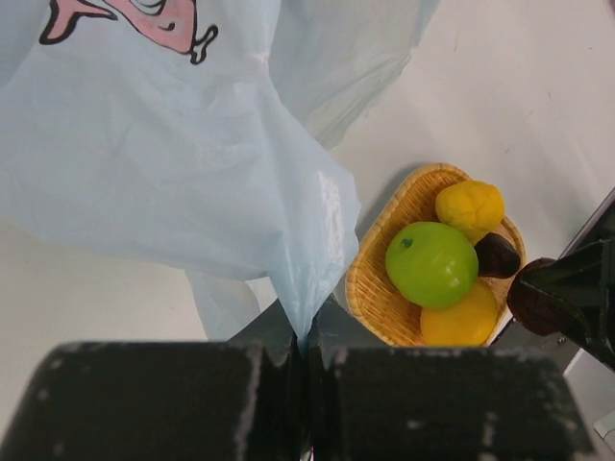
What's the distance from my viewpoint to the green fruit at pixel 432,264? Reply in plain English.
Its depth is about 324 millimetres.
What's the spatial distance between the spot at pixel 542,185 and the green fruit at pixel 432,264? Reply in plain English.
That's roughly 257 millimetres.
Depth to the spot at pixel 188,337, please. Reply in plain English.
Maybe 325 millimetres.
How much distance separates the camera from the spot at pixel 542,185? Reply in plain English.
Approximately 474 millimetres.
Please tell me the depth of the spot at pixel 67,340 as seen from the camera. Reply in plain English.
Approximately 292 millimetres.
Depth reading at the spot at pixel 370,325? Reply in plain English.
Maybe 364 millimetres.
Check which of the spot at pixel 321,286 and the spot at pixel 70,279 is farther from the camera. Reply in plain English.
My answer is the spot at pixel 70,279.
